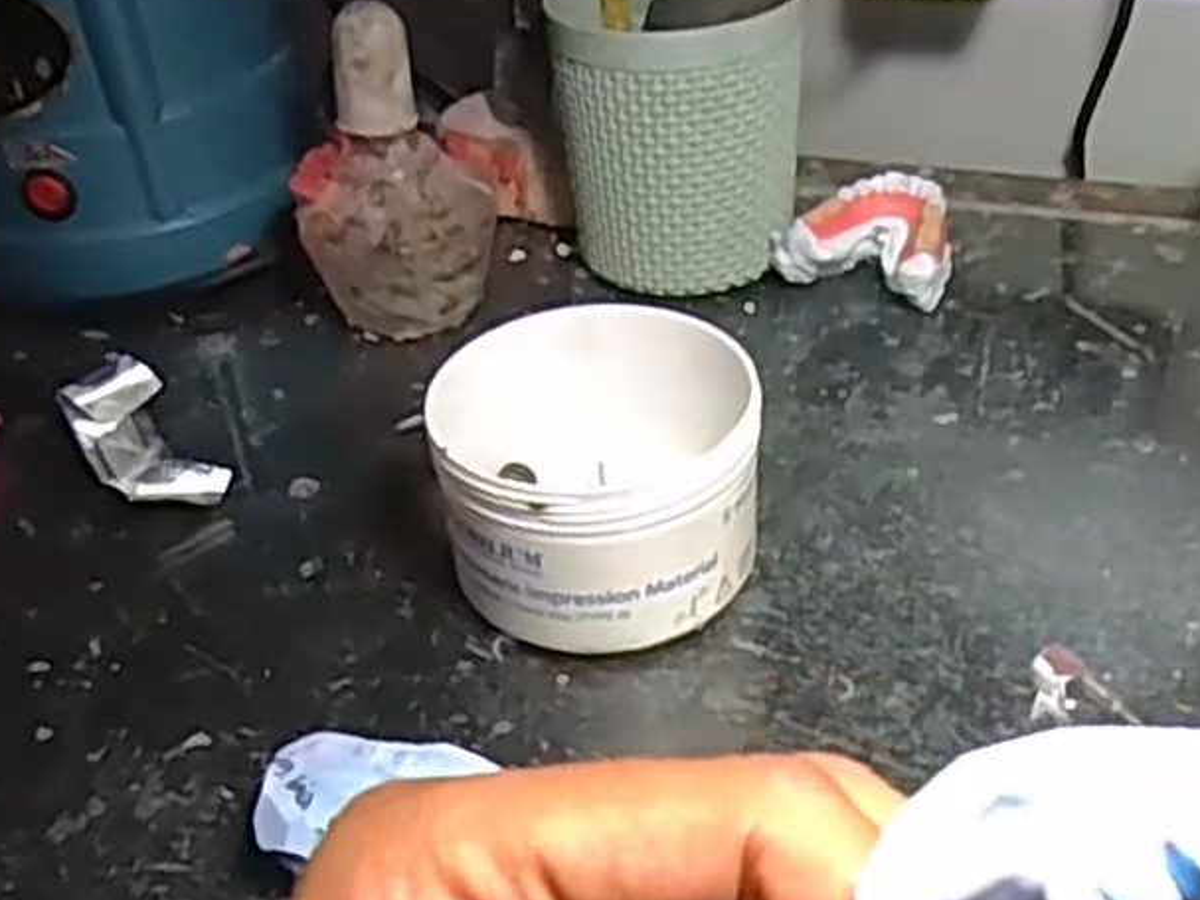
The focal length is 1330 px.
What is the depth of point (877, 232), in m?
0.499
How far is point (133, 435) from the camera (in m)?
0.435
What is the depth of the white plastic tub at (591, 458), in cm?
38.7
